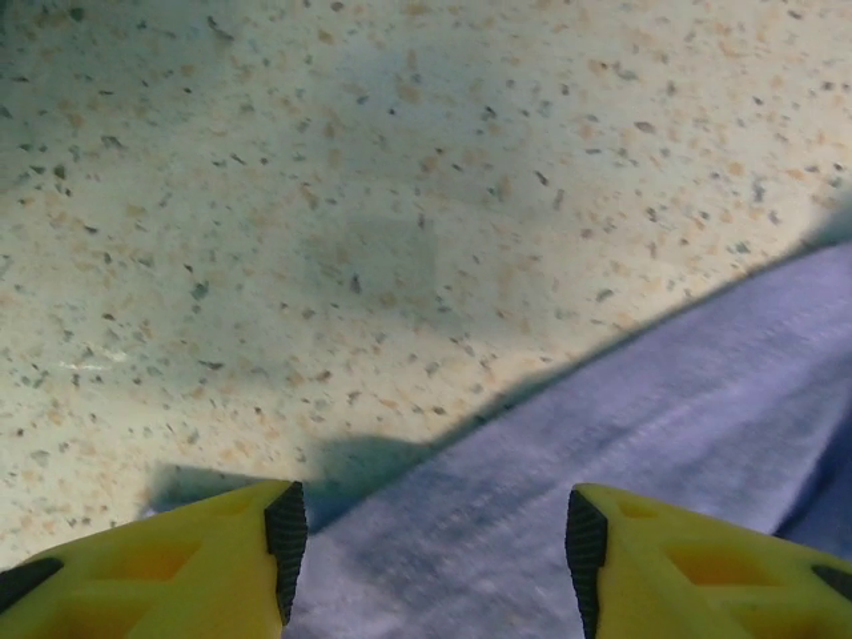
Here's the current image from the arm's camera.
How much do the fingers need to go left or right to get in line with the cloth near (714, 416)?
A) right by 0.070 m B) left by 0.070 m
A)

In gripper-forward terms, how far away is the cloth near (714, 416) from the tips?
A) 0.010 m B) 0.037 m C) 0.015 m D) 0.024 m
B)

